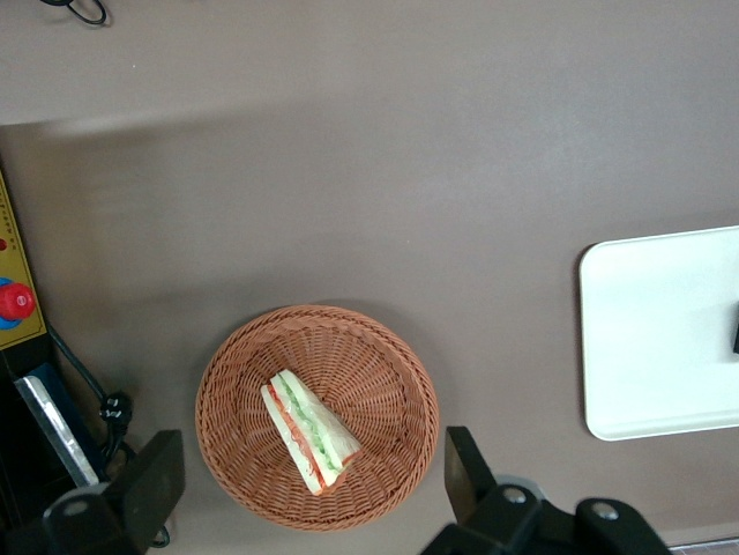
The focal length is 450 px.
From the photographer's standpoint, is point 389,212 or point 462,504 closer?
point 462,504

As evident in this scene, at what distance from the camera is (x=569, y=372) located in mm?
581

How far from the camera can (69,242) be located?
55.0 cm

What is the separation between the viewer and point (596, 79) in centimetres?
52.2

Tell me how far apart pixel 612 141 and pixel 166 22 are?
1.770 feet

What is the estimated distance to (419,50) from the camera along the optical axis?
0.516 m

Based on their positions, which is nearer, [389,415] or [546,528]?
[546,528]

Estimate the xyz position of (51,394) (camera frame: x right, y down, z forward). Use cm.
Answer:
(-36.9, 12.8, 51.1)

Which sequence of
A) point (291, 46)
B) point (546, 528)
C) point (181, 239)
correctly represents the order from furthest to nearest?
point (181, 239)
point (291, 46)
point (546, 528)

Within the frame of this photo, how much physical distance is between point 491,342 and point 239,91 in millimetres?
433

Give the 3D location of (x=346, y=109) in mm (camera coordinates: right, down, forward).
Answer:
(-30, -205, 526)

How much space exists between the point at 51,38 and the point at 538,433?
0.764m

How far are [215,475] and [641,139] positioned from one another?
658mm

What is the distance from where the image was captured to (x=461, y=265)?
0.557m

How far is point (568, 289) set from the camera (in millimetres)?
563

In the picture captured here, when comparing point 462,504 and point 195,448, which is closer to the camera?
point 462,504

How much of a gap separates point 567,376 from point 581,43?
40.5cm

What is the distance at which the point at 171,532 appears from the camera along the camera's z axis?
617 mm

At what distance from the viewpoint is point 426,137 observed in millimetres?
532

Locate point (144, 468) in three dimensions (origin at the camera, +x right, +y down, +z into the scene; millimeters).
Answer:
(-59, 48, 116)

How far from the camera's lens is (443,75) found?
1.708 feet

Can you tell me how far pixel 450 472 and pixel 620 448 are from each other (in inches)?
22.64

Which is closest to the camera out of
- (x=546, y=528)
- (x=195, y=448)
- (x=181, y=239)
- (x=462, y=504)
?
(x=546, y=528)
